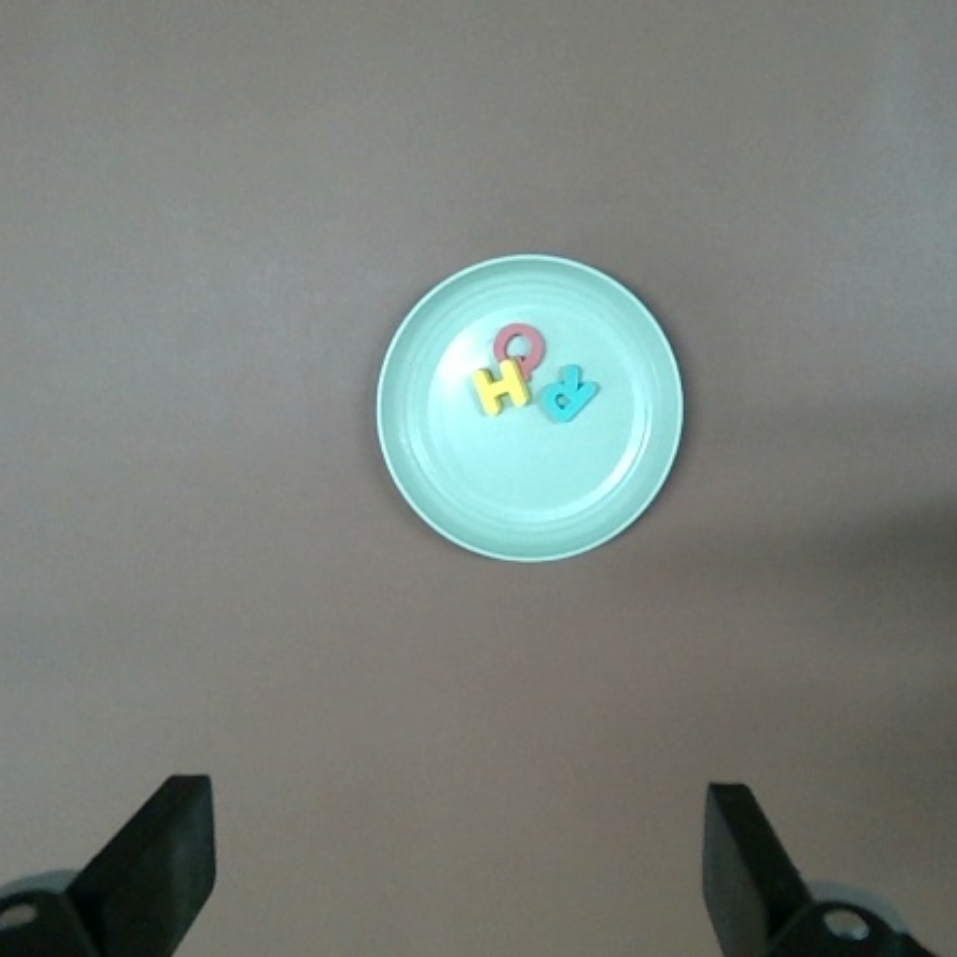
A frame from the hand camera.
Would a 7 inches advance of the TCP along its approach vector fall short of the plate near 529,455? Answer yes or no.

yes

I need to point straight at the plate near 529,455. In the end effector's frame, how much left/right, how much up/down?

right 2.0 centimeters; up 6.3 centimeters

